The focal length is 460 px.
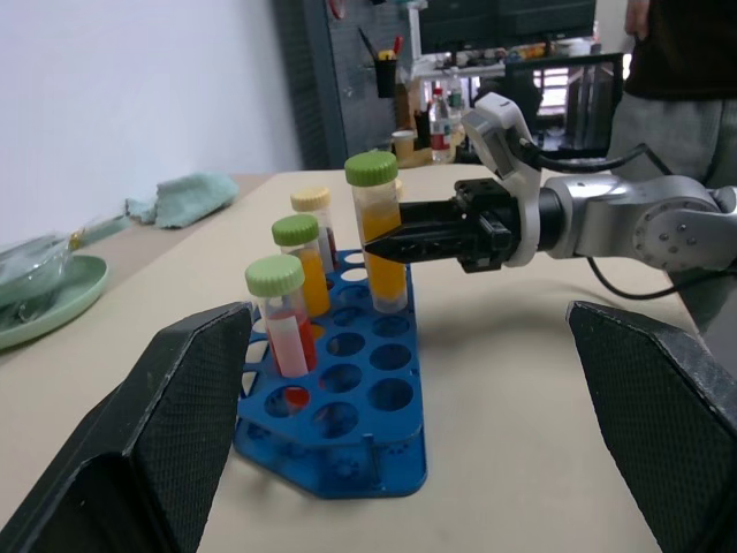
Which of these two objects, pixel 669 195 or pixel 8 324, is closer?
pixel 669 195

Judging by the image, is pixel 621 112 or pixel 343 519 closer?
pixel 343 519

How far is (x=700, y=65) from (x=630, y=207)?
799mm

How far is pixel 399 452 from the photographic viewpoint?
27.6cm

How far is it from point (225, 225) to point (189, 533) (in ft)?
2.197

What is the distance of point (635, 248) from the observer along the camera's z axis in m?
0.322

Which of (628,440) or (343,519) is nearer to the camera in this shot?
(628,440)

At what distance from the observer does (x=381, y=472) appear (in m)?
0.262

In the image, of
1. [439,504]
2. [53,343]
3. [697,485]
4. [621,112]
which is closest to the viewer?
[697,485]

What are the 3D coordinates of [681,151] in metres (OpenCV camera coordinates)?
(0.625, -0.258, 0.893)

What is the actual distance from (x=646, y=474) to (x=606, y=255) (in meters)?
0.292

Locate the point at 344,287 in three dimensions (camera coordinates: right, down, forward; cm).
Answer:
(-2.0, 0.7, 38.4)

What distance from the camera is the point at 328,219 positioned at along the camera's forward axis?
15.78 inches

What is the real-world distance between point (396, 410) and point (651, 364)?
21.4 centimetres

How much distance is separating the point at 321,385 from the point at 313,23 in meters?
1.201

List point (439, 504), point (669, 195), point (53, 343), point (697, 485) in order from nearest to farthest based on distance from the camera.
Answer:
point (697, 485) → point (439, 504) → point (669, 195) → point (53, 343)

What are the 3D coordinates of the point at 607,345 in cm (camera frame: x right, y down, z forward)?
(4.5, 1.2, 8.6)

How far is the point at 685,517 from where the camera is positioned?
66 millimetres

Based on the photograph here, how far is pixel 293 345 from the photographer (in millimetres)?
279

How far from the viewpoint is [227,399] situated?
86mm

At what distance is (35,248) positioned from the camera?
523 mm

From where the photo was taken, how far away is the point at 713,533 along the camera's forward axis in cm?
6.3

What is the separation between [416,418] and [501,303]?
0.194m
